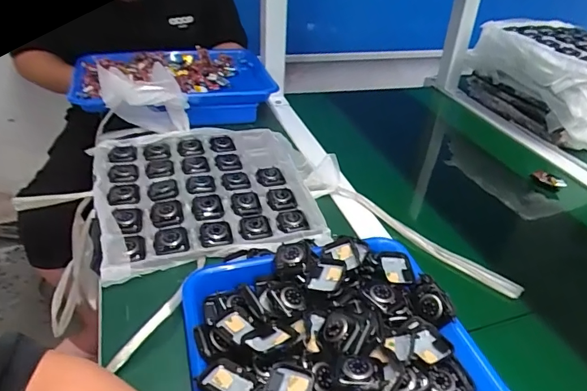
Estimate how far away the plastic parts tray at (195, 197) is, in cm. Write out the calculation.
Edge pixels: (95, 213), (311, 167)
Actual size: about 31.9 cm
Size in the image = sqrt((311 - 95)^2 + (213 - 167)^2) = 221 px
Focal length: about 440 px
Distance = focal length * actual size / size in the image = 440 * 31.9 / 221 = 63.5 cm
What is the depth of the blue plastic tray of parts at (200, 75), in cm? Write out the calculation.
Edge pixels: (70, 87), (278, 87)
Actual size: about 41.9 cm
Size in the image = 278 - 70 = 208 px
Distance = focal length * actual size / size in the image = 440 * 41.9 / 208 = 88.6 cm
